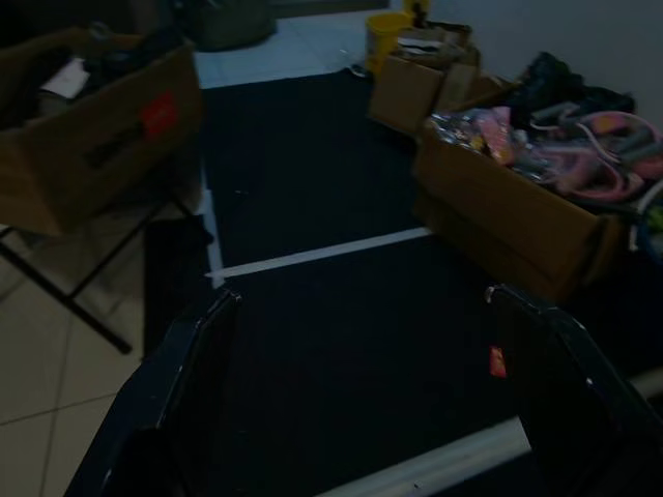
whats closer to the camera the point at column 94, row 140 or the point at column 548, row 357
The point at column 548, row 357 is the nearer one.
Distance of the point at column 458, row 142 relative to the point at column 143, row 382 (inches)?
It's about 41.4 inches.
Give the depth of the point at column 458, row 142 relative to the camera. [inches]
I'd say 40.4 inches.
The point at column 428, row 480 or the point at column 557, row 123, which one's closer?
It's the point at column 428, row 480.
